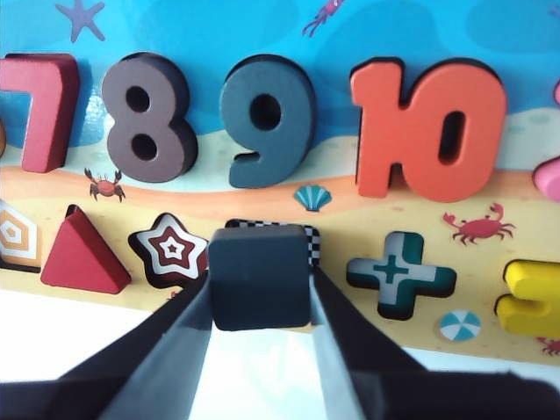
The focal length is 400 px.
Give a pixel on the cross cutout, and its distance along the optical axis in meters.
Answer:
(398, 272), 0.138 meters

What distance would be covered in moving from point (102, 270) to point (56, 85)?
66 mm

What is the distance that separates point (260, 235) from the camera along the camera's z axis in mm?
122

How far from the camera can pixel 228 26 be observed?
11.3cm

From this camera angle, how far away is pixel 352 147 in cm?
11.9

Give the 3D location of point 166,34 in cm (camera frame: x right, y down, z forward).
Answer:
(-3.3, -5.1, 11.8)

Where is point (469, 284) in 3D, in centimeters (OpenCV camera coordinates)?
(6.2, 2.4, 13.0)

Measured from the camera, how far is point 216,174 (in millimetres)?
133

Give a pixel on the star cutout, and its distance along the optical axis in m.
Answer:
(175, 249), 0.154 m

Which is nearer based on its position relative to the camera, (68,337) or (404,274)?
(404,274)

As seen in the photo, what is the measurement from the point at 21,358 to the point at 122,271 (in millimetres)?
79

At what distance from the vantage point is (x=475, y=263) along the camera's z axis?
0.126m

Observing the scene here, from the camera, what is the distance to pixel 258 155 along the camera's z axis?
0.403ft

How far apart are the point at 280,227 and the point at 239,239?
1.5 centimetres

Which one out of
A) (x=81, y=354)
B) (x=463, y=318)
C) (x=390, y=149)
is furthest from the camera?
(x=81, y=354)

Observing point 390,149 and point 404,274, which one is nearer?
point 390,149

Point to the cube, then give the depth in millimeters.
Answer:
(260, 276), 122 millimeters

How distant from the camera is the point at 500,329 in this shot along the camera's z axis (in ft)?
0.441

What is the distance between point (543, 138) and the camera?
0.108 m

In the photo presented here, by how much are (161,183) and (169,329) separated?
0.214ft
